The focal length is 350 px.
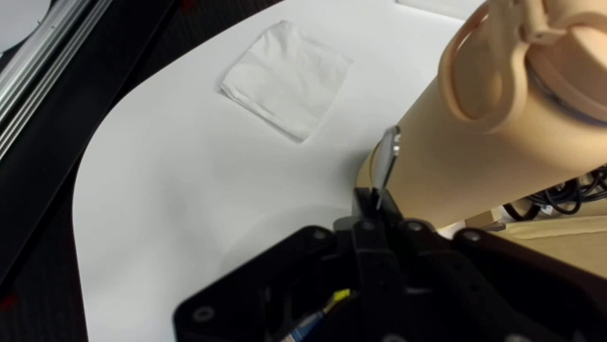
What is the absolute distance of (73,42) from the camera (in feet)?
1.111

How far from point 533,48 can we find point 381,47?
289 millimetres

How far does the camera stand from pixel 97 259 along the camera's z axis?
0.938ft

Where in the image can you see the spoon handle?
(386, 154)

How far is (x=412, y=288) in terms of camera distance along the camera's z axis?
0.101 m

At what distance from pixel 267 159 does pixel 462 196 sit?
0.184m

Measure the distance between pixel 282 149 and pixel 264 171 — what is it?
29 mm

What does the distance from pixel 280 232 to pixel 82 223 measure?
16.7 cm

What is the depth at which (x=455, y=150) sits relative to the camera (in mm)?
183

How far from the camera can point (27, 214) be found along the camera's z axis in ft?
0.950

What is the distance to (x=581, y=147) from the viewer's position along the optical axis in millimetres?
141

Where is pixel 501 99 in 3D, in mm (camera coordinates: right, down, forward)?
(79, -30, 141)

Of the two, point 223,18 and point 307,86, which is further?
point 223,18

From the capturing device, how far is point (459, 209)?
0.229 meters

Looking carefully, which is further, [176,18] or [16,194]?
[176,18]

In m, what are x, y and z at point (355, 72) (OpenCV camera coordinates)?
(0.055, -0.110, 0.387)

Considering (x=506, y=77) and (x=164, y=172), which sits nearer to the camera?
(x=506, y=77)

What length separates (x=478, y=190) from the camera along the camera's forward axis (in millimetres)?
197
